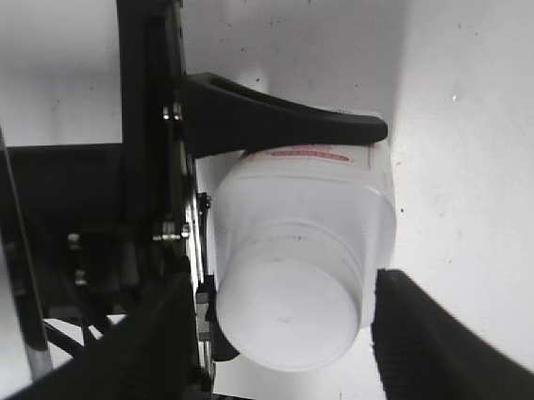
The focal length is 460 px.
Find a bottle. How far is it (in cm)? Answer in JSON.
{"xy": [303, 214], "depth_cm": 12.6}
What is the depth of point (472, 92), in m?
0.202
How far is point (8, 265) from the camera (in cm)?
9.2
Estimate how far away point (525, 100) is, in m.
0.199
